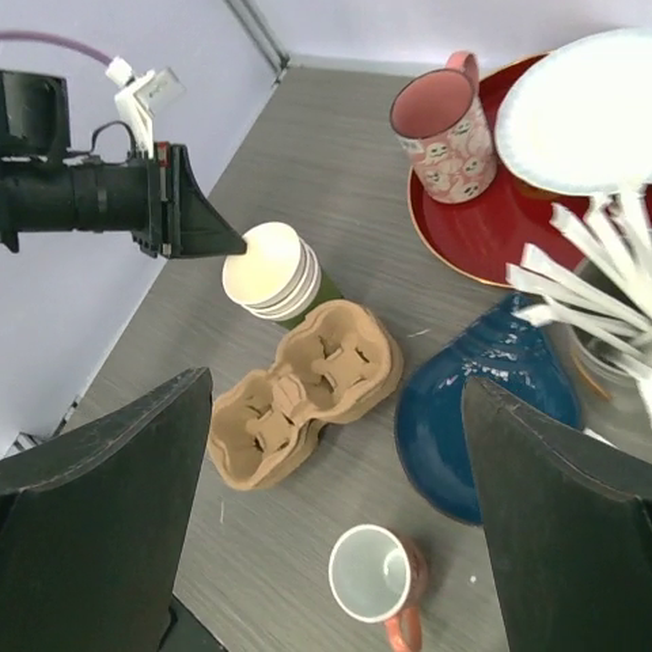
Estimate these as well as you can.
- What gripper opening do I need for the mug near x=438, y=114?
- 93 millimetres.
- How far away from the viewer does the mug near x=438, y=114 sit?
- 527 millimetres.
- What is the true 3D distance from the pink handle near x=465, y=61 to the orange-pink handle near x=404, y=628?
- 525 millimetres.
- length the mug near x=438, y=114 please
- 137 millimetres.
- What distance is the orange-pink handle near x=404, y=628 from the camera at?
- 404 millimetres.
- Could you estimate how far the blue dish is from the camera?
- 497 millimetres.
